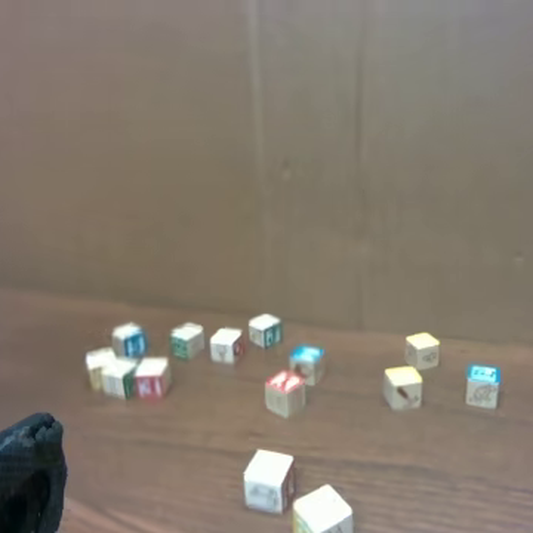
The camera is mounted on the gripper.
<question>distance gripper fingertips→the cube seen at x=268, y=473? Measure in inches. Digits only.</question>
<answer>11.7</answer>
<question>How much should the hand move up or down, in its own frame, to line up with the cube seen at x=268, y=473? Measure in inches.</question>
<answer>down by 8.8</answer>
